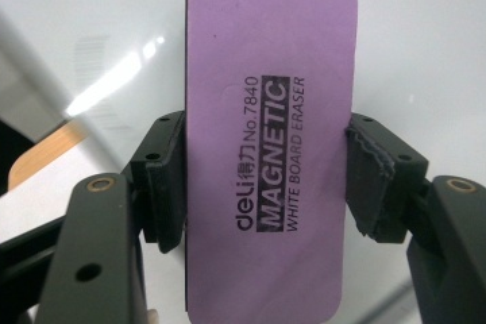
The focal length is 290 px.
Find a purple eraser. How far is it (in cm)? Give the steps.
Position in the image: (270, 47)
Edges: (188, 162), (344, 162)
Size in the image = 344 - 188 = 156 px
Real size ≈ 5.3 cm
Distance = focal length * real size / size in the image = 290 * 5.3 / 156 = 9.9 cm
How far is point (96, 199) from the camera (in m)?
0.069
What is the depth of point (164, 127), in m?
0.097
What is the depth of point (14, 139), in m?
0.954
